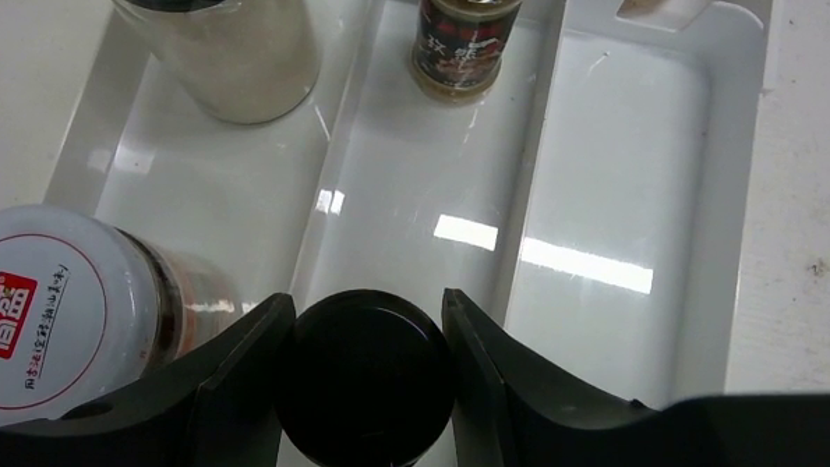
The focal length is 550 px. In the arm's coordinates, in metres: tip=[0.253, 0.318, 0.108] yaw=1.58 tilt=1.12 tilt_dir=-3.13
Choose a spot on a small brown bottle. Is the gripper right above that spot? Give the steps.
Small brown bottle: at (470, 11)
Going straight down, the gripper lands at: (367, 304)
Gap right in the picture ≈ 0.034 m
Gap up in the picture ≈ 0.097 m
Picture right, in the arm's axes = (cos(yaw), sin(yaw)) = (cos(1.58), sin(1.58)) = (-0.009, 1.000)
Picture up, in the arm's axes = (-sin(yaw), cos(yaw)) = (-1.000, -0.009)
Move = gap right * picture right + gap up * picture up = 0.034 * (-0.009, 1.000) + 0.097 * (-1.000, -0.009) = (-0.097, 0.033) m
New position = tip + move = (0.253, 0.318) + (-0.097, 0.033) = (0.156, 0.351) m
Length of the move = sqrt((-0.097)^2 + 0.033^2) = 0.102 m
Lined up (within 0.02 m)? 0.102 >= 0.02, so no
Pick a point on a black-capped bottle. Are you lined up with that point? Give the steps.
Black-capped bottle: at (363, 403)
Going straight down, the gripper lands at: (367, 304)
Gap right in the picture ≈ 0.000 m
Gap up in the picture ≈ -0.024 m
Picture right, in the arm's axes = (cos(yaw), sin(yaw)) = (cos(1.58), sin(1.58)) = (-0.009, 1.000)
Picture up, in the arm's axes = (-sin(yaw), cos(yaw)) = (-1.000, -0.009)
Move = gap right * picture right + gap up * picture up = 0.000 * (-0.009, 1.000) + (-0.024) * (-1.000, -0.009) = (0.024, 0.000) m
New position = tip + move = (0.253, 0.318) + (0.024, 0.000) = (0.277, 0.318) m
Length of the move = sqrt(0.024^2 + 0.000^2) = 0.024 m
Lined up (within 0.02 m)? 0.024 >= 0.02, so no
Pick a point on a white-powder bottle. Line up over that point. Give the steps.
White-powder bottle: at (209, 20)
Going straight down, the gripper lands at: (367, 304)
Gap right in the picture ≈ -0.048 m
Gap up in the picture ≈ 0.088 m
Picture right, in the arm's axes = (cos(yaw), sin(yaw)) = (cos(1.58), sin(1.58)) = (-0.009, 1.000)
Picture up, in the arm's axes = (-sin(yaw), cos(yaw)) = (-1.000, -0.009)
Move = gap right * picture right + gap up * picture up = -0.048 * (-0.009, 1.000) + 0.088 * (-1.000, -0.009) = (-0.088, -0.049) m
New position = tip + move = (0.253, 0.318) + (-0.088, -0.049) = (0.165, 0.269) m
Length of the move = sqrt((-0.088)^2 + (-0.049)^2) = 0.101 m
Lined up already (within 0.02 m)? 0.101 >= 0.02, so no
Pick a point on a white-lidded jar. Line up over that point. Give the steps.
White-lidded jar: at (42, 304)
Going straight down, the gripper lands at: (367, 304)
Gap right in the picture ≈ -0.083 m
Gap up in the picture ≈ 0.000 m
Picture right, in the arm's axes = (cos(yaw), sin(yaw)) = (cos(1.58), sin(1.58)) = (-0.009, 1.000)
Picture up, in the arm's axes = (-sin(yaw), cos(yaw)) = (-1.000, -0.009)
Move = gap right * picture right + gap up * picture up = -0.083 * (-0.009, 1.000) + 0.000 * (-1.000, -0.009) = (0.001, -0.083) m
New position = tip + move = (0.253, 0.318) + (0.001, -0.083) = (0.254, 0.235) m
Length of the move = sqrt(0.001^2 + (-0.083)^2) = 0.083 m
Lined up already (within 0.02 m)? 0.083 >= 0.02, so no
